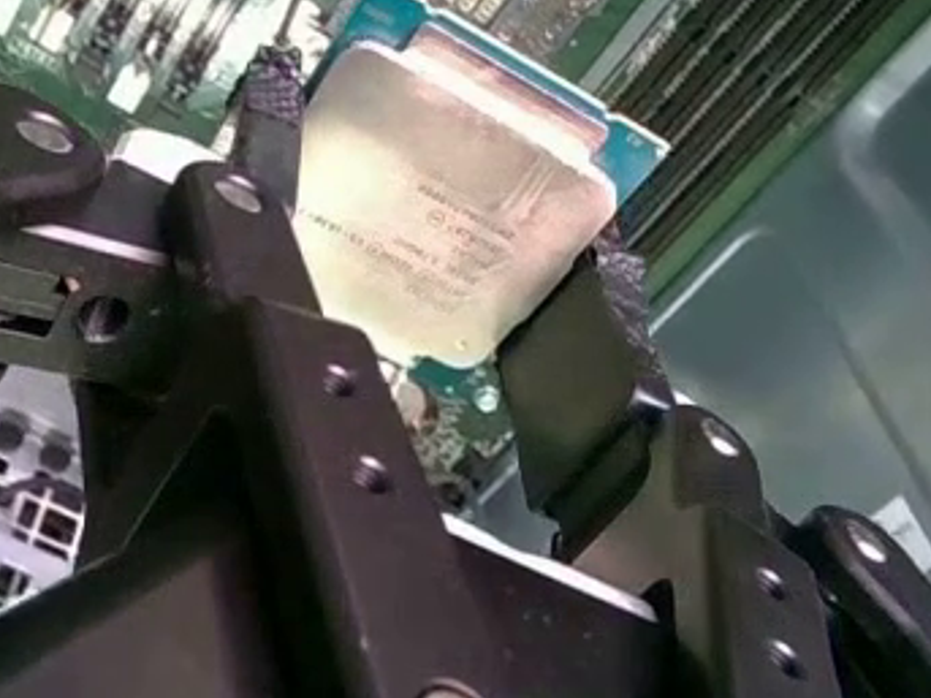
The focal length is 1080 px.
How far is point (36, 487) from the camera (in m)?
0.335
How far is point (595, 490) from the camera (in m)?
0.127
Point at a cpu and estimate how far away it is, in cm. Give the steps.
Location: (460, 188)
Edge pixels: (302, 113), (565, 271)
Size in pixels = √((565 − 302)² + (271 − 113)²) = 307 px
Real size ≈ 4.2 cm
Distance from the camera = focal length × real size / size in pixels = 1080 × 4.2 / 307 = 14.8 cm
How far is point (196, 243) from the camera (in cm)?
10.2
